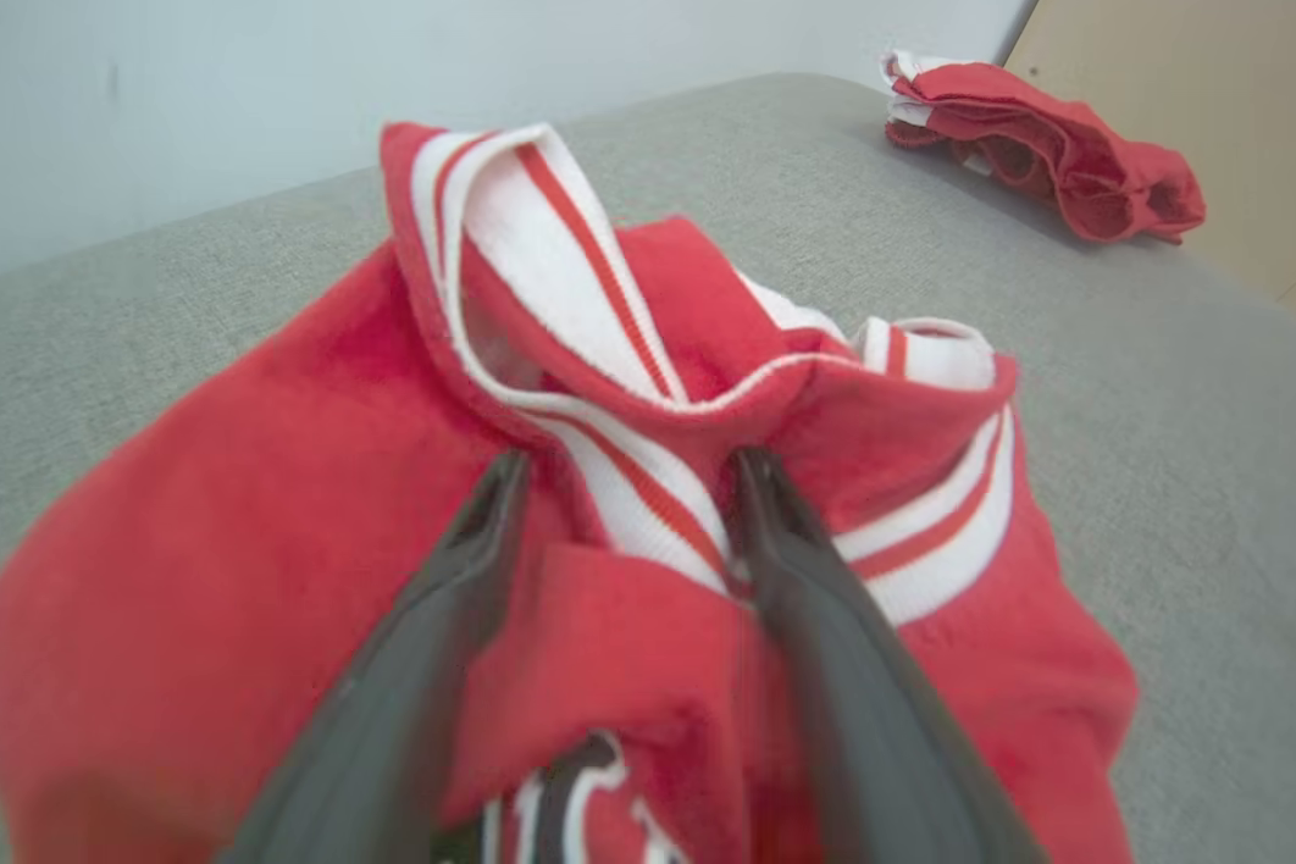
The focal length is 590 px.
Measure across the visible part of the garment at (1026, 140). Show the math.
Real size ~ 19.2 cm
Endpoints: (881, 68), (1195, 226)
Size in the image = sqrt((1195 - 881)**2 + (226 - 68)**2) = 352 px
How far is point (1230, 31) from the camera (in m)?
0.741
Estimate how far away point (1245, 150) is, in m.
0.776
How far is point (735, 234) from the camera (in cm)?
26.6
